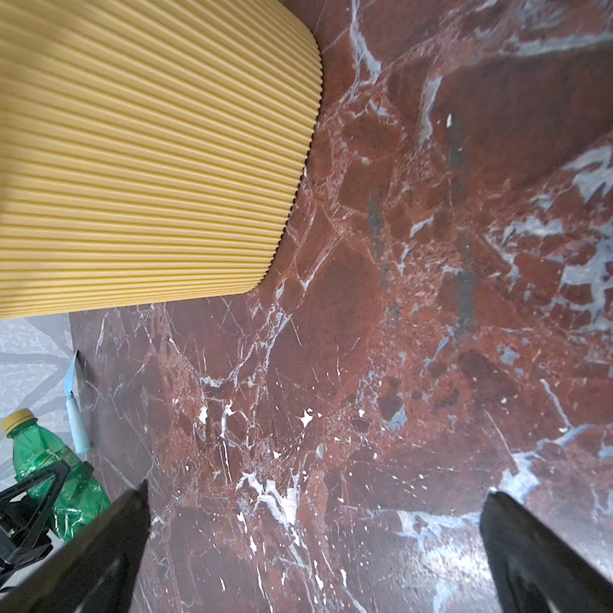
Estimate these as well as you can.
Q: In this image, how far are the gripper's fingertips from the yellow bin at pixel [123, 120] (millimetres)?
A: roughly 165 millimetres
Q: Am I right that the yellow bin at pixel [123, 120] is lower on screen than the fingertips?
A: no
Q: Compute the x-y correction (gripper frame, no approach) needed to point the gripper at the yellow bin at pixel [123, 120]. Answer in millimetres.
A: left: 81 millimetres, then up: 89 millimetres
